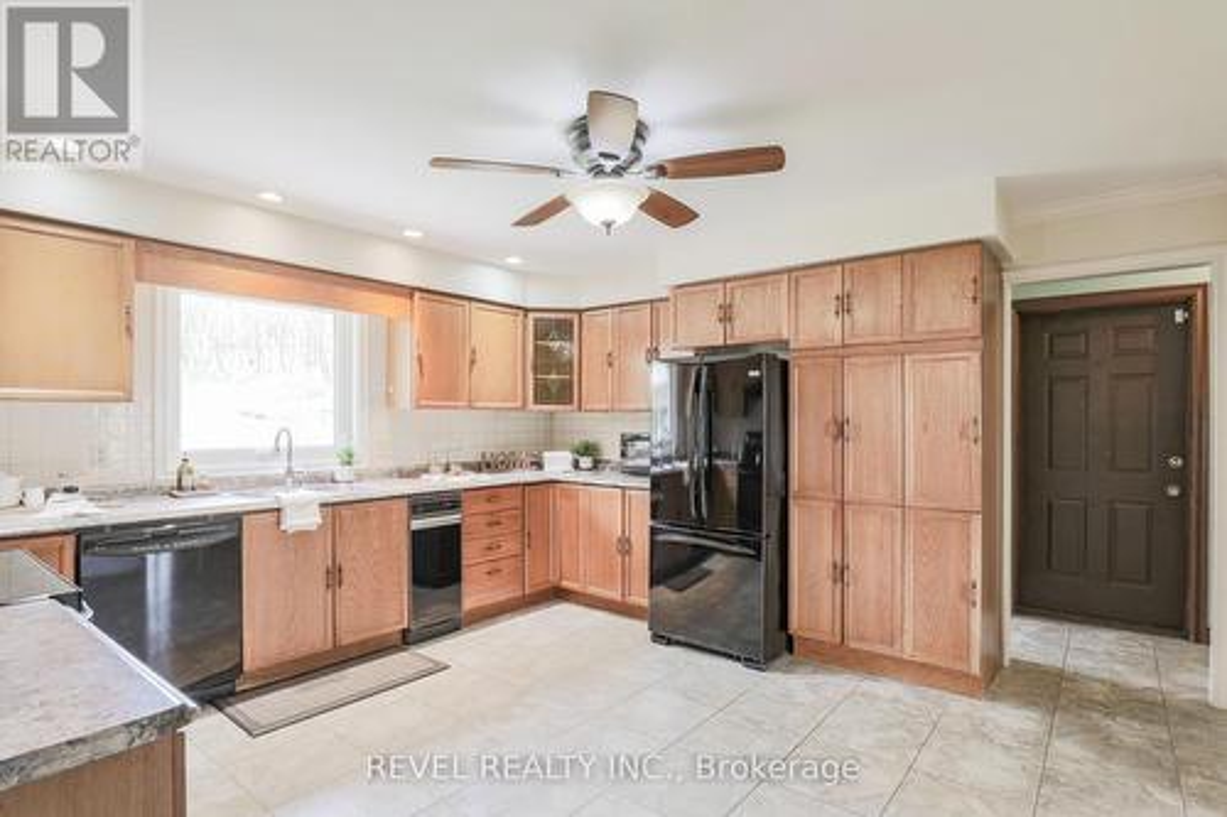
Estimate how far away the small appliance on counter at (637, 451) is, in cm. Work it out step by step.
Edge pixels: (635, 432), (635, 475)
True span ~ 34.1 cm
Span in the image = 475 - 432 = 43 px
Focal length ~ 640 px
Distance = focal length * true span / span in the image = 640 * 34.1 / 43 = 507.5 cm
